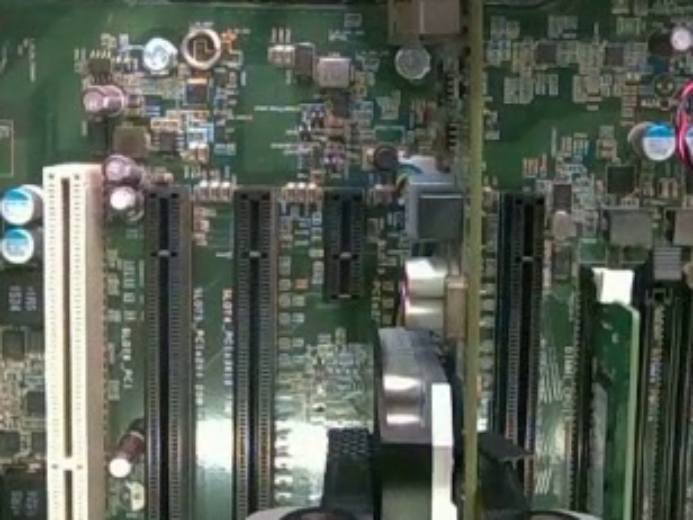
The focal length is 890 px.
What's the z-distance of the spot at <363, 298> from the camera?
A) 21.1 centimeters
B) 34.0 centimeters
A)
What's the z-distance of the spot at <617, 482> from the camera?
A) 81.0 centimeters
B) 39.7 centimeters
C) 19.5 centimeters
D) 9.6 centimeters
C)
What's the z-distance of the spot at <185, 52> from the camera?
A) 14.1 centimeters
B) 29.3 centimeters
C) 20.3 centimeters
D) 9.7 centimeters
C)
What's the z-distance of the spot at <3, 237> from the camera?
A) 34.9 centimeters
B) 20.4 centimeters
B)
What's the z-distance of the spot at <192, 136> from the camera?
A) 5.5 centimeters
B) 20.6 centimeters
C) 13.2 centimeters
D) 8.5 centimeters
B)
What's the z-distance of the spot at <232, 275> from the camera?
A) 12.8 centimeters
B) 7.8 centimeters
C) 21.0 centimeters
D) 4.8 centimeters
C)
